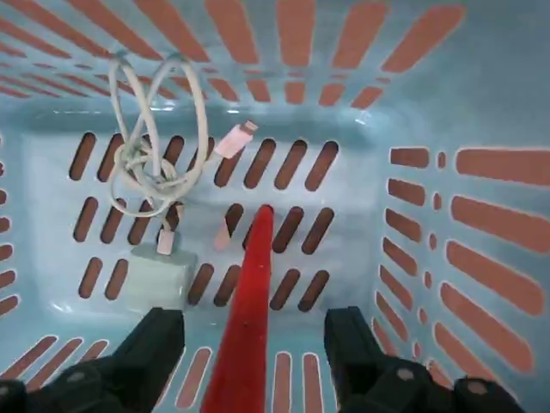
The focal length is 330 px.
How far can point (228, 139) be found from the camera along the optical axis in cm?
14.9

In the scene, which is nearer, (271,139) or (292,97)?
(292,97)

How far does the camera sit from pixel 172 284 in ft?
0.77

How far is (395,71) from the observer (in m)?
0.14

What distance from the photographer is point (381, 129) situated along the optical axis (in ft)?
0.71

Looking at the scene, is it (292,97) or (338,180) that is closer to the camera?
(292,97)

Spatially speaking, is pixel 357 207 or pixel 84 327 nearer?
pixel 357 207

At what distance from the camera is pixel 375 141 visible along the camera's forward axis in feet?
0.74

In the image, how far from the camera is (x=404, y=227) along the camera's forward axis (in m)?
0.20

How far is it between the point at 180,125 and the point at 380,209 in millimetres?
153

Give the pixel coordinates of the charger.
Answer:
(157, 276)

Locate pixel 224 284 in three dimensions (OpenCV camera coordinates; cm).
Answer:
(-4.1, 5.7, 25.5)

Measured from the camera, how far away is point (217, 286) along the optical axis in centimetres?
25.6

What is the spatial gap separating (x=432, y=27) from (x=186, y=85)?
0.405ft

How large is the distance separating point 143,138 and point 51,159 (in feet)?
0.24

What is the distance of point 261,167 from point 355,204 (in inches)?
2.84

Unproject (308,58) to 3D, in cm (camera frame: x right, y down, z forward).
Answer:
(1.2, -6.1, 13.4)

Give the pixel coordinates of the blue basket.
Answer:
(481, 103)

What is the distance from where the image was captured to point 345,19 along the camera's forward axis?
3.92 inches

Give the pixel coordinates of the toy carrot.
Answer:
(249, 293)
